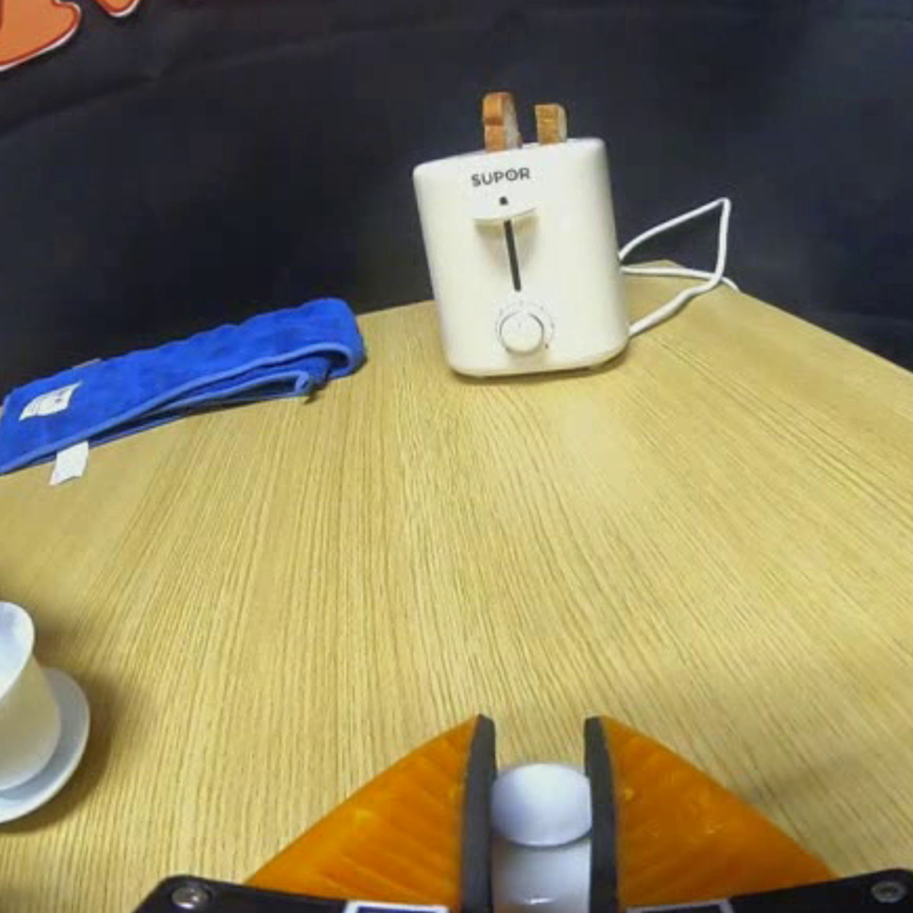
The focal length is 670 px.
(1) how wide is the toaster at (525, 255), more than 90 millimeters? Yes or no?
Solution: yes
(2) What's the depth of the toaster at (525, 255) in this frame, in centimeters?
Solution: roughly 40.9 centimeters
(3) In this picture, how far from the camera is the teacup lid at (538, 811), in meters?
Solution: roughly 0.110 meters
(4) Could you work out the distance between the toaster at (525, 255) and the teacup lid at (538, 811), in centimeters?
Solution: roughly 36.6 centimeters
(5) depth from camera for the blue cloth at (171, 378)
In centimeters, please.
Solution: roughly 49.8 centimeters
